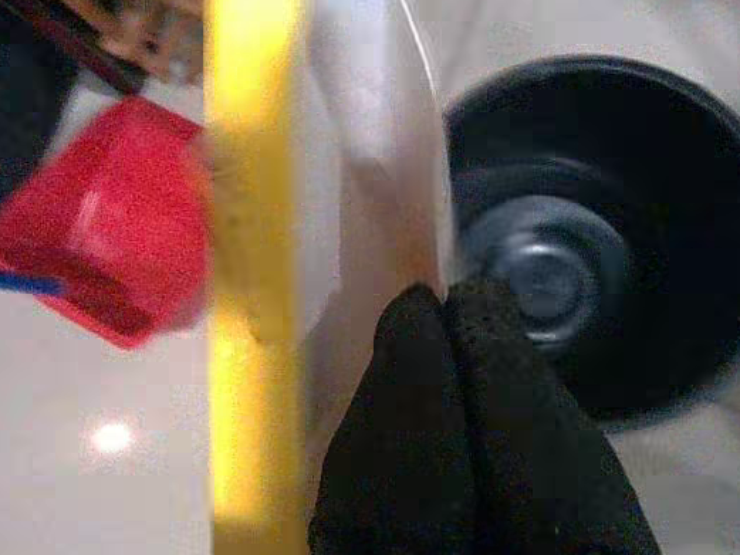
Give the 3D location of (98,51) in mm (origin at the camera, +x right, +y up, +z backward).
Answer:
(-293, 245, -633)

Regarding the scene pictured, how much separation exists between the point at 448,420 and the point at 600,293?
1.848ft

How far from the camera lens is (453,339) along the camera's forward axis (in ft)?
0.25

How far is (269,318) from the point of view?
0.08m

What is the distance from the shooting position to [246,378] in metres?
0.08

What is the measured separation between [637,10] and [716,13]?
0.08 metres

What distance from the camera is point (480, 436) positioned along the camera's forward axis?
2.47 inches

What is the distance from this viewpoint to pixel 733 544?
53.0 centimetres

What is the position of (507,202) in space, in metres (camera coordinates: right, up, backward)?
(0.144, 0.078, -0.590)

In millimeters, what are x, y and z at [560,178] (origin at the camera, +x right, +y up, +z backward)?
(188, 98, -555)

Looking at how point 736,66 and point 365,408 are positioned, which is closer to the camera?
point 365,408

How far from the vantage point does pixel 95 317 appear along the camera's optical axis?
0.60 metres

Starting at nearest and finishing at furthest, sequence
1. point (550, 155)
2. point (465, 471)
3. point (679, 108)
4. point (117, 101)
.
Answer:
1. point (465, 471)
2. point (679, 108)
3. point (550, 155)
4. point (117, 101)

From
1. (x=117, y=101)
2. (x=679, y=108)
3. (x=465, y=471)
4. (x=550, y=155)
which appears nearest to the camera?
(x=465, y=471)

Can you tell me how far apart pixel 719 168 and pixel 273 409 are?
414mm

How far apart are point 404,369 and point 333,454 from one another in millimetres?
13

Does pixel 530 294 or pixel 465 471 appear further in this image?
pixel 530 294

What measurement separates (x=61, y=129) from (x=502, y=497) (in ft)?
2.68

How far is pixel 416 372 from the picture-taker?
6.8cm

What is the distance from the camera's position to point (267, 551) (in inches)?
2.95

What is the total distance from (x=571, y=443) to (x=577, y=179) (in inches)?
21.11

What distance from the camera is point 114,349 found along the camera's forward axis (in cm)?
67.6
